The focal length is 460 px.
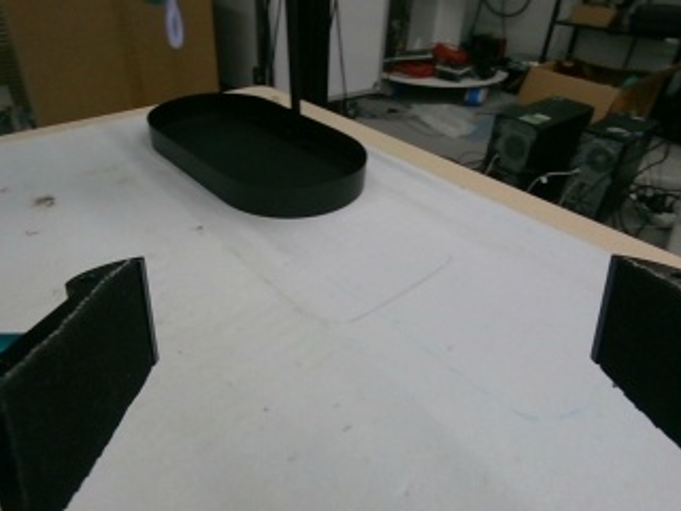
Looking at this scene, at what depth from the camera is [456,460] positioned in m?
0.230

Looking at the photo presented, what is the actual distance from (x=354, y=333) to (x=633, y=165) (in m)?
1.675

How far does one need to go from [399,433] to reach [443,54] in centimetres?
294.8

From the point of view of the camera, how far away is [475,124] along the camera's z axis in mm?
2533

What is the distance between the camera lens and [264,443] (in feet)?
0.759

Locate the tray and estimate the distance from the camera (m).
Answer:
(258, 160), 0.501 m

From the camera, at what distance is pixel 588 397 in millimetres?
267

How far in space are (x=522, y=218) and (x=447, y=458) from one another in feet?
0.871

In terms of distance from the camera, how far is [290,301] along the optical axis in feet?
1.051

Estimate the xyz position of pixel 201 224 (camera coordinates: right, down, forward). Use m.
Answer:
(-0.120, -0.027, 0.395)

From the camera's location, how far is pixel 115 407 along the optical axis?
0.074 meters

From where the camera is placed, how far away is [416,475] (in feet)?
0.730

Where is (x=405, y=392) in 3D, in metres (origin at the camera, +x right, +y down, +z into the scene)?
(0.036, 0.077, 0.262)

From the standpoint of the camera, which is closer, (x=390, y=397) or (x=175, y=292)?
(x=390, y=397)

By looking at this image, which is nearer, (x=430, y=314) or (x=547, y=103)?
(x=430, y=314)

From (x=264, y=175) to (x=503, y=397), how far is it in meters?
0.315

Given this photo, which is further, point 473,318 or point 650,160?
point 650,160

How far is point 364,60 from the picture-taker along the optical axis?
8.211ft
